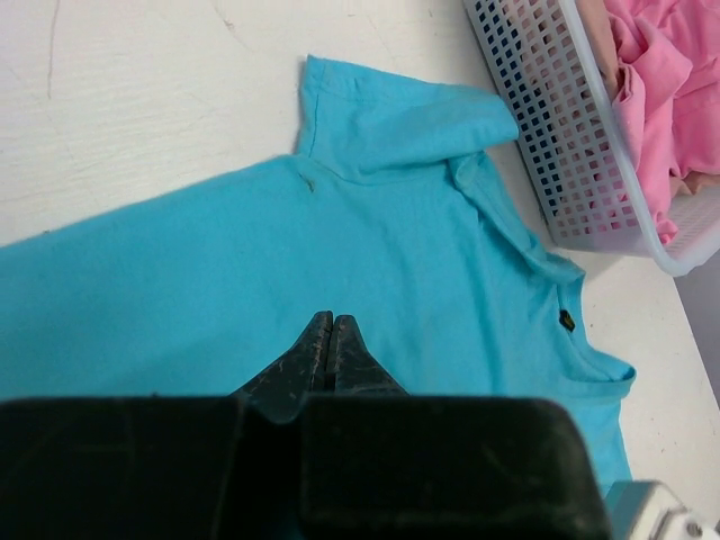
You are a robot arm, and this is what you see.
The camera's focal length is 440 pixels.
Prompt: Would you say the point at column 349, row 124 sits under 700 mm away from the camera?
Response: Yes.

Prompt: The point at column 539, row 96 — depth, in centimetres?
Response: 36.9 cm.

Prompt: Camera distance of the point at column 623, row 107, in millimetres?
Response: 295 mm.

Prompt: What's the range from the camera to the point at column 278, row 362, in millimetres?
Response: 100 mm.

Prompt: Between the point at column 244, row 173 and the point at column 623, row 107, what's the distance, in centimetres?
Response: 25.7 cm.

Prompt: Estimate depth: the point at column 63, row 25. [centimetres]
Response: 23.8 cm.

